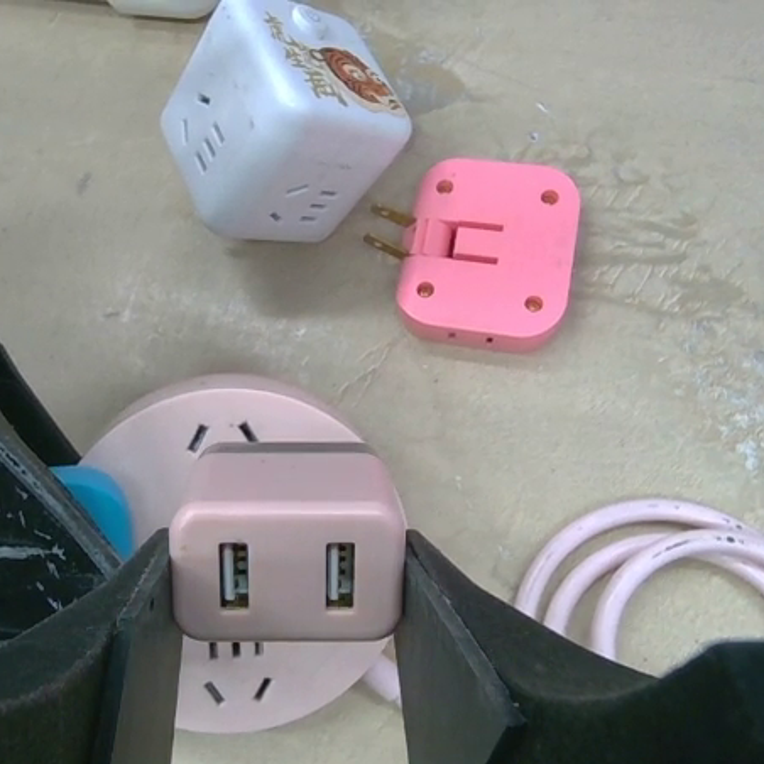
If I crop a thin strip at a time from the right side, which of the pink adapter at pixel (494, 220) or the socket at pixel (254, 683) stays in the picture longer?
the socket
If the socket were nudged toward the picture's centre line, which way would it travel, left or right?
right
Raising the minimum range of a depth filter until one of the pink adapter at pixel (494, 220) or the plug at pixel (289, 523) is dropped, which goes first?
the plug
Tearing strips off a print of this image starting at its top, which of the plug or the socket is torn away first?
the plug
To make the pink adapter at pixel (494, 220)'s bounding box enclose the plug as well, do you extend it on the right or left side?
left
